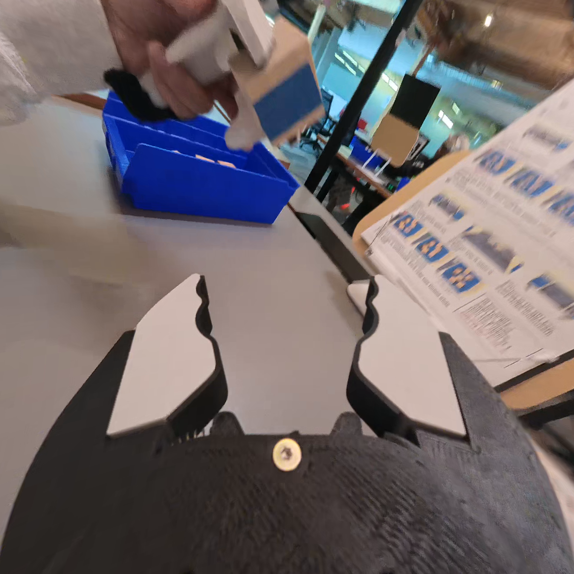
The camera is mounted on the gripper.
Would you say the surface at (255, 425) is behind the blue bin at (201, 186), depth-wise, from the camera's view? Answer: No
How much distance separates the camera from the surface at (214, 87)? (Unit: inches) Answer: Roughly 7.8 inches
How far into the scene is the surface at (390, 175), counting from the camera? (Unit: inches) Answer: Roughly 82.9 inches
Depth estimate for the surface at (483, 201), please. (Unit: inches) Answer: Roughly 13.9 inches
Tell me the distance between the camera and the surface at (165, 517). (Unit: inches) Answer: Roughly 1.6 inches
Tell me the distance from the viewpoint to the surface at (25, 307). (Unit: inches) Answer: Roughly 8.4 inches
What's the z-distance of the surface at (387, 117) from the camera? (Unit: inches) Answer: Roughly 67.9 inches
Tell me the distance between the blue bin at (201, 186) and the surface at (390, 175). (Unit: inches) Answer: Roughly 85.7 inches
